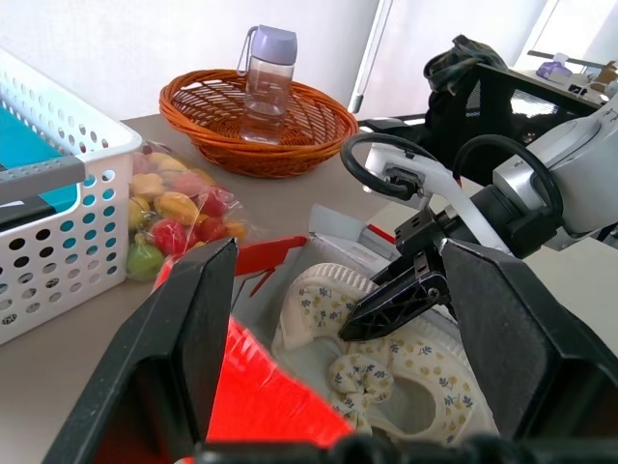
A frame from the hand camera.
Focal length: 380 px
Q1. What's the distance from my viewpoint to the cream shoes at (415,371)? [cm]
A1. 22.5 cm.

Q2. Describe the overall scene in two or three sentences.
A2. A robot arm with a black gripper reaches into an open box holding cream shoes with a floral pattern. Around it on the table are a white perforated plastic basket, a clear bag of colourful fruit- or vegetable-like items, and a wicker basket with a bottle in it. Another part of the work area with dark items is visible in the background.

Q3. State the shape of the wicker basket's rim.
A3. Round

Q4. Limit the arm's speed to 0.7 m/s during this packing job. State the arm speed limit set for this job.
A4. 0.7 m/s

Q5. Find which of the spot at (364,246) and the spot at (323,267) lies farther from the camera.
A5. The spot at (364,246).

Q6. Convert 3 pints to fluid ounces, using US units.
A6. Three US pints equal 48 US fluid ounces.

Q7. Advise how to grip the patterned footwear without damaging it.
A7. Grip gently, without crushing the fabric

